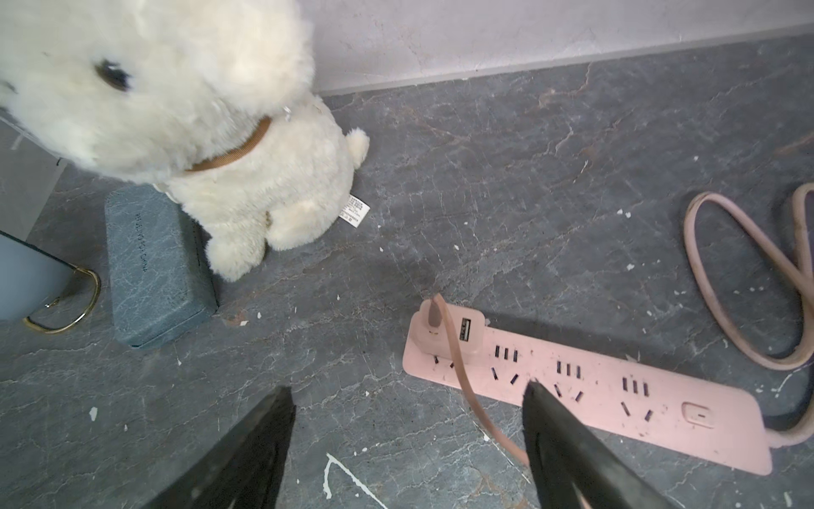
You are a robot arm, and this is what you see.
(1) Which side of the pink adapter near (445, 330) is the inner side, facing the pink power strip near (595, 389), in the image, right or left?
Solution: right
(2) If you stood behind the camera looking the way it points, which hand would be on the side of the pink power strip near (595, 389): right or left?
Solution: right
